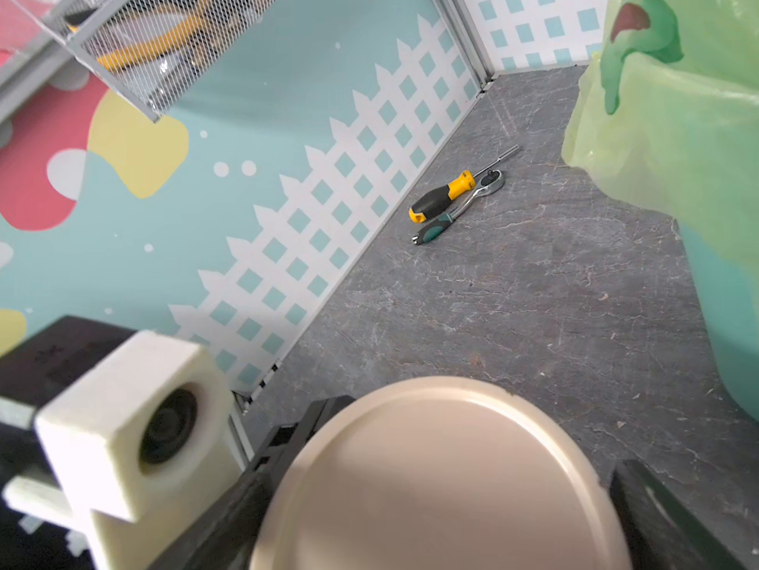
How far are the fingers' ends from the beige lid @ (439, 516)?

1.1 centimetres

